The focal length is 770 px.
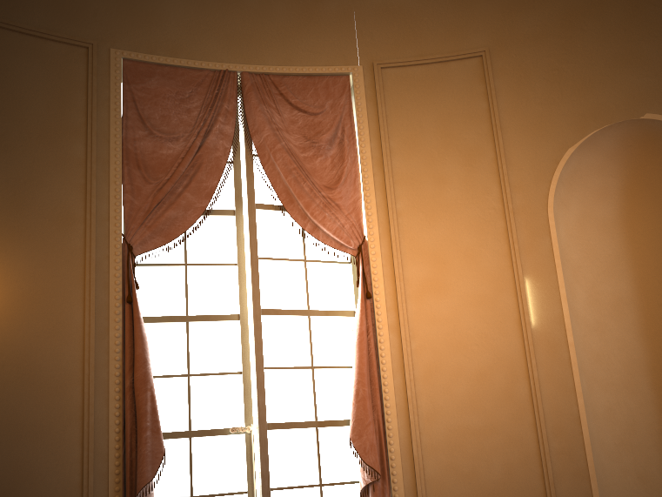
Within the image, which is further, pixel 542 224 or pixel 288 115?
pixel 288 115

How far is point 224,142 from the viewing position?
4437mm

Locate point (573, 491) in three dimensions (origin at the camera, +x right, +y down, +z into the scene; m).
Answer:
(1.22, 1.23, 3.76)

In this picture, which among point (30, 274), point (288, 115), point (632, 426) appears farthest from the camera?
point (288, 115)

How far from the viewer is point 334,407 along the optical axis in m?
4.21

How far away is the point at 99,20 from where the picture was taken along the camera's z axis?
4.45 m

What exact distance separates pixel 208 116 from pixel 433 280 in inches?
61.7

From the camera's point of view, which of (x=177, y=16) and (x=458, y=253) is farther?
(x=177, y=16)

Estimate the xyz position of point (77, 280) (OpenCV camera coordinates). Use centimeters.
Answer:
(-124, 16, 391)

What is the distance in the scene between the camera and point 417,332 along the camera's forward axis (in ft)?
13.6

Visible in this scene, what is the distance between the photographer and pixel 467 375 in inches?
160

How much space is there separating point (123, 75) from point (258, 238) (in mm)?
1154

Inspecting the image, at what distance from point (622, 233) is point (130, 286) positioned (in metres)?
2.80

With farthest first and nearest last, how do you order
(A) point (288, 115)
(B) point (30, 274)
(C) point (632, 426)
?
(A) point (288, 115) > (C) point (632, 426) > (B) point (30, 274)

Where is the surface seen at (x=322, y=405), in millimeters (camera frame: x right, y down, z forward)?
(-47, 854, 4191)

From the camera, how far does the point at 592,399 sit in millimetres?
4035

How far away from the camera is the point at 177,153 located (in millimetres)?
4290

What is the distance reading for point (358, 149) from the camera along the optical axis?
15.3 feet

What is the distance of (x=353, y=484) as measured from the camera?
4103mm

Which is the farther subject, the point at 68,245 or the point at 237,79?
the point at 237,79

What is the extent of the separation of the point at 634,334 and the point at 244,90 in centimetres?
266

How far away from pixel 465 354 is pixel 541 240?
2.50ft

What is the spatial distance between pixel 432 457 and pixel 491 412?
388mm
